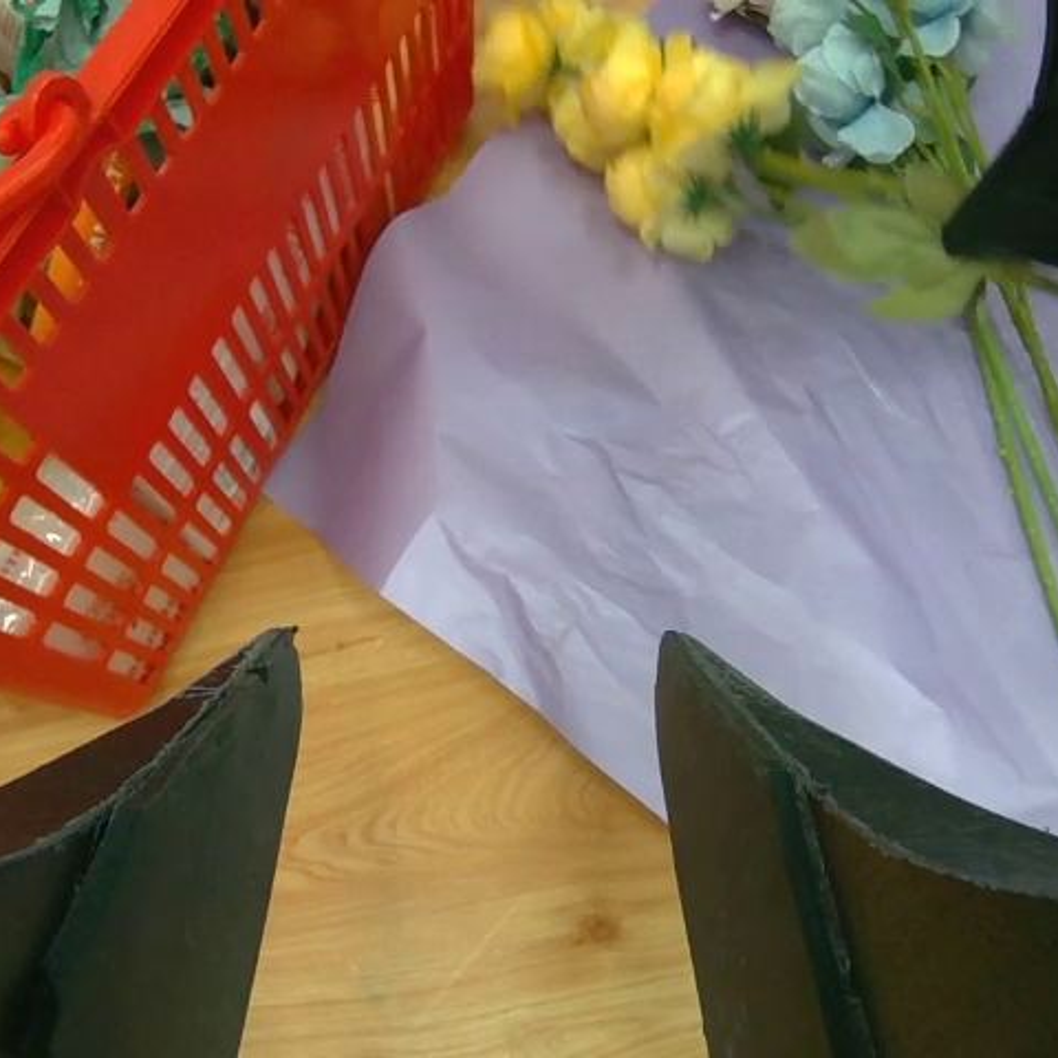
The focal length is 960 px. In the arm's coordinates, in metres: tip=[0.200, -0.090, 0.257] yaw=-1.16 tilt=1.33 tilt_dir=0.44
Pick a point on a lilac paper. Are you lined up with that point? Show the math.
Lilac paper: at (627, 450)
Going straight down, the gripper lands at: (563, 851)
Offset right in the image ≈ 0.035 m
Offset up in the image ≈ 0.170 m
Image right, in the arm's axes = (cos(yaw), sin(yaw)) = (cos(-1.16), sin(-1.16)) = (0.399, -0.917)
Image up, in the arm's axes = (-sin(yaw), cos(yaw)) = (0.917, 0.399)
Move = offset right · image right + offset up · image up = 0.035 · (0.399, -0.917) + 0.170 · (0.917, 0.399) = (0.170, 0.036) m
New position = tip + move = (0.200, -0.090) + (0.170, 0.036) = (0.370, -0.054) m
Distance to move = √(0.170² + 0.036²) = 0.174 m
Lined up (within 0.02 m)? 0.174 ≥ 0.02, so no
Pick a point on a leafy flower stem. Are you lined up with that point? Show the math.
Leafy flower stem: at (995, 375)
Going straight down, the gripper lands at: (563, 851)
Offset right in the image ≈ 0.201 m
Offset up in the image ≈ 0.201 m
Image right, in the arm's axes = (cos(yaw), sin(yaw)) = (cos(-1.16), sin(-1.16)) = (0.399, -0.917)
Image up, in the arm's axes = (-sin(yaw), cos(yaw)) = (0.917, 0.399)
Move = offset right · image right + offset up · image up = 0.201 · (0.399, -0.917) + 0.201 · (0.917, 0.399) = (0.265, -0.104) m
New position = tip + move = (0.200, -0.090) + (0.265, -0.104) = (0.465, -0.194) m
Distance to move = √(0.265² + (-0.104)²) = 0.285 m
Lined up (within 0.02 m)? 0.285 ≥ 0.02, so no
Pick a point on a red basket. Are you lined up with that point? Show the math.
Red basket: at (106, 413)
Going straight down, the gripper lands at: (563, 851)
Offset right in the image ≈ -0.133 m
Offset up in the image ≈ 0.117 m
Image right, in the arm's axes = (cos(yaw), sin(yaw)) = (cos(-1.16), sin(-1.16)) = (0.399, -0.917)
Image up, in the arm's axes = (-sin(yaw), cos(yaw)) = (0.917, 0.399)
Move = offset right · image right + offset up · image up = -0.133 · (0.399, -0.917) + 0.117 · (0.917, 0.399) = (0.054, 0.169) m
New position = tip + move = (0.200, -0.090) + (0.054, 0.169) = (0.254, 0.079) m
Distance to move = √(0.054² + 0.169²) = 0.177 m
Lined up (within 0.02 m)? 0.177 ≥ 0.02, so no
